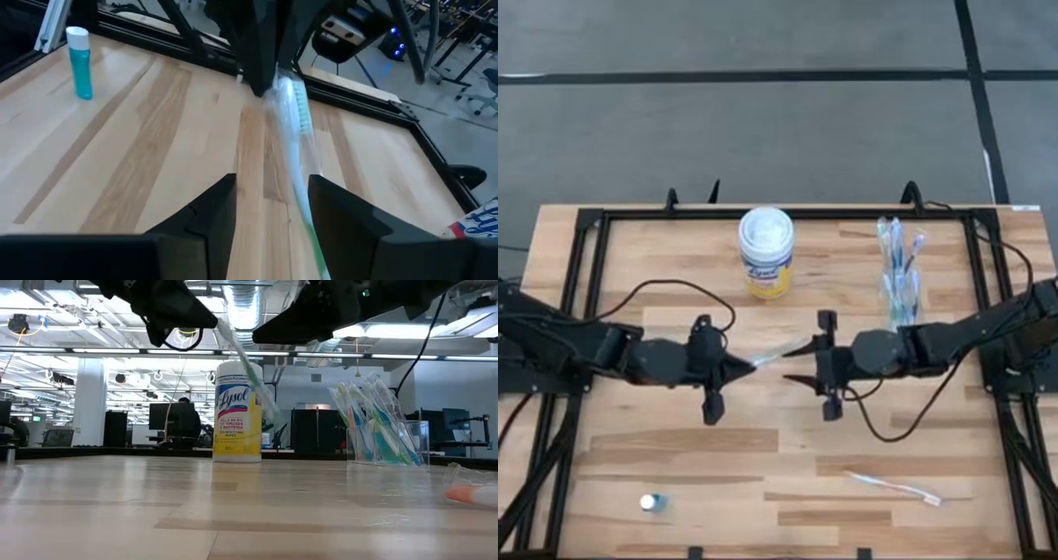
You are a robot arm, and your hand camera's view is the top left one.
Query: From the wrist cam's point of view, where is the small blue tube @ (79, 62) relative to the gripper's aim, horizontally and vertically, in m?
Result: Just 0.228 m left and 0.037 m up.
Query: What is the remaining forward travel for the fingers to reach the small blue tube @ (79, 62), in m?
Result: Approximately 0.240 m.
